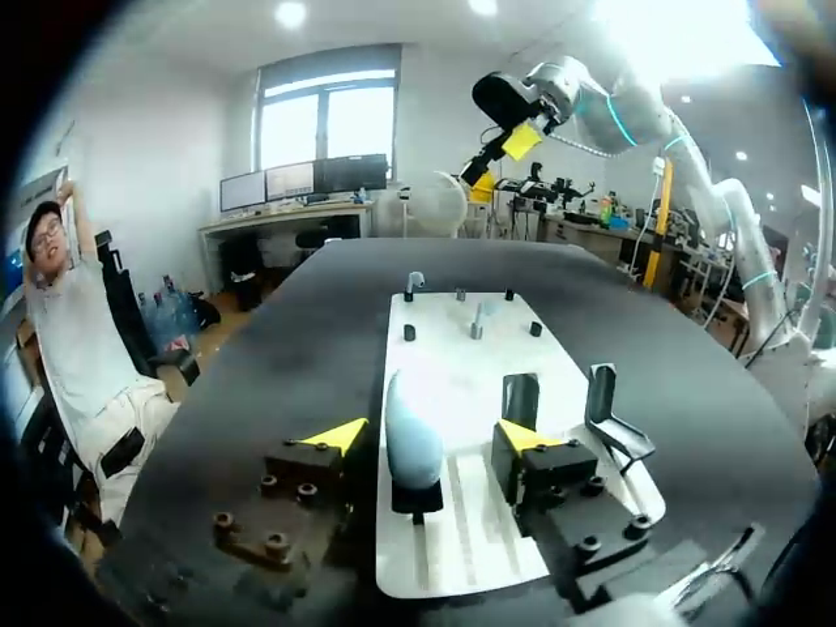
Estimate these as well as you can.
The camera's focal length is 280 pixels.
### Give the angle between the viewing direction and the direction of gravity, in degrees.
63

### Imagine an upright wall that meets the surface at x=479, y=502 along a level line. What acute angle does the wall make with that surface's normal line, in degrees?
0

